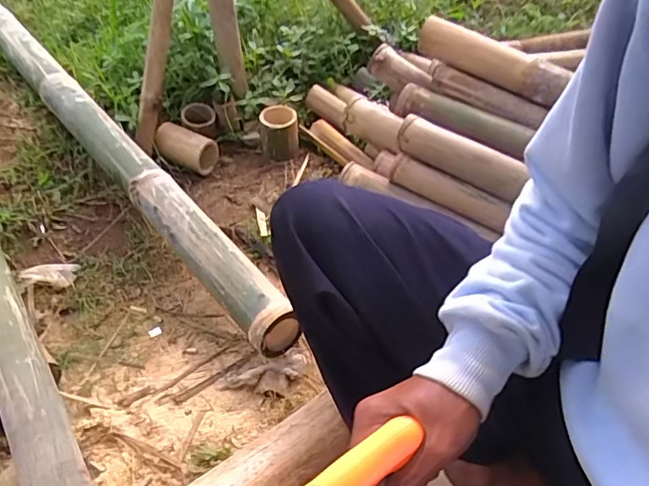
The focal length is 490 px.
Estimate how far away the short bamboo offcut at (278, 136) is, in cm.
111.3
